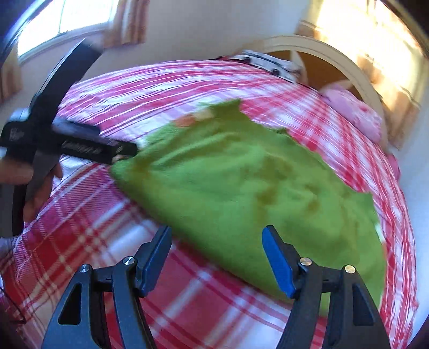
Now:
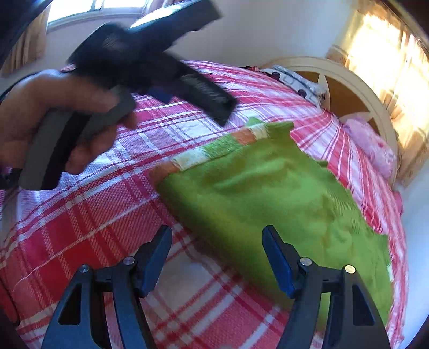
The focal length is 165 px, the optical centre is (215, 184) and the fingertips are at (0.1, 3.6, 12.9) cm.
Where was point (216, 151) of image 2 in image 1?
[154, 138]
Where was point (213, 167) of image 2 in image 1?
[151, 150]
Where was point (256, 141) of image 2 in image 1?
[196, 122]
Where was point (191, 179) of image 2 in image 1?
[134, 163]
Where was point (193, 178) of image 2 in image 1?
[135, 162]
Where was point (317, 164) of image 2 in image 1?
[273, 132]
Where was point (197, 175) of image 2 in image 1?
[138, 159]
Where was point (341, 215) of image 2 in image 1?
[297, 175]
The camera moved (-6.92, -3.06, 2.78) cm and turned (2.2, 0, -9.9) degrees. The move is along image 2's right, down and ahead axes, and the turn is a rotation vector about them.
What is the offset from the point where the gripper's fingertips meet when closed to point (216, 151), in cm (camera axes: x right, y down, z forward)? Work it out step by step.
In image 1: (154, 138)
Lens distortion: small
Corrected for the turn = (154, 138) rotated by (-2.2, 0, 9.9) degrees = (163, 135)
Shift in x = 163 - 216 = -53 px
Pixels from centre = 163 - 215 = -52 px
Depth = (focal length × move right - pixels from centre × move ahead) / shift = (165 × (-6.92) - (-52) × 2.78) / (-53) = (-1141.8 - (-144.56)) / (-53) = -997.24 / (-53) = 18.8 cm
Right of the camera = (x - centre x) × depth / focal length = (216 - 215) × 18.8 / 165 = 0.1 cm
Down from the camera = (y - centre y) × depth / focal length = (151 - 184) × 18.8 / 165 = -3.8 cm
From the fingertips = (right, down, depth) - fingertips = (0.1, -3.8, 18.8) - (0.1, 3.6, 12.9) = (0.0, -7.4, 5.9) cm
If I closed now, would that point be between the fingertips? no
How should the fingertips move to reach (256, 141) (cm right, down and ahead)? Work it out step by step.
In image 1: (196, 122)
Lens distortion: small
Corrected for the turn = (196, 122) rotated by (-2.2, 0, 9.9) degrees = (207, 127)
Shift in x = 207 - 256 = -49 px
Pixels from centre = 207 - 215 = -8 px
Depth = (focal length × move right - pixels from centre × move ahead) / shift = (165 × (-6.92) - (-8) × 2.78) / (-49) = (-1141.8 - (-22.24)) / (-49) = -1119.56 / (-49) = 22.8 cm
Right of the camera ≈ 5.9 cm
Down from the camera ≈ -6.2 cm
From the fingertips = (right, down, depth) - fingertips = (5.9, -6.2, 22.8) - (0.1, 3.6, 12.9) = (5.8, -9.8, 9.9) cm
If I closed now, would that point be between the fingertips? no
